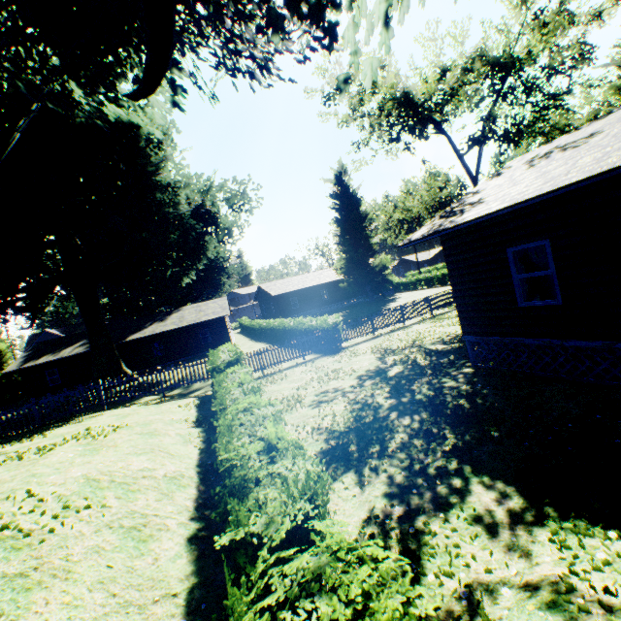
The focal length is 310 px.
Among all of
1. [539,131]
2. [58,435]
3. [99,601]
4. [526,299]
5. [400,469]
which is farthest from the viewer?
[539,131]

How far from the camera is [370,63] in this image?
6.89m

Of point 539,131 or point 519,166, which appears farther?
point 539,131

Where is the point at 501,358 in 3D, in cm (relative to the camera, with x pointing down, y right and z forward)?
(144, 573, 933)

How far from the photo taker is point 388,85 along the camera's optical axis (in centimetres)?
2150

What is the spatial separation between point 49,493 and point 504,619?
7.15 metres

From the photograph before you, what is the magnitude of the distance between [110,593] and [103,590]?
10cm

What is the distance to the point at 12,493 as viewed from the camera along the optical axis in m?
5.56

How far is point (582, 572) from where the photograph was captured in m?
3.21

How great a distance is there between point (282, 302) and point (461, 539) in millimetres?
40594

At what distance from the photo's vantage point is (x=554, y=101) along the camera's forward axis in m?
17.2

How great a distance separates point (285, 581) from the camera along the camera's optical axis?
2.29 m

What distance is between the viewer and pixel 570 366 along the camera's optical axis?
7.68 m

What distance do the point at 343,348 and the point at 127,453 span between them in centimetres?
1258

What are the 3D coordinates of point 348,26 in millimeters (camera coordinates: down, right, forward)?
(-5449, 736, 5961)

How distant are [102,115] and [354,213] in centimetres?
3854

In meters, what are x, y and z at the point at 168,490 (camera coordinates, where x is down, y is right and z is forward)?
(3.78, -2.98, 6.52)

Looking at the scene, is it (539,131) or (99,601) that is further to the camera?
(539,131)

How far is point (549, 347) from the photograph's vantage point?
26.3 feet

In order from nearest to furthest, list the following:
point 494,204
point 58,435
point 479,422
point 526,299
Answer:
point 479,422, point 494,204, point 58,435, point 526,299

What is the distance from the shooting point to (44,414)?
13430 mm

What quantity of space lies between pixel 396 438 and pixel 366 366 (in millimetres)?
6419
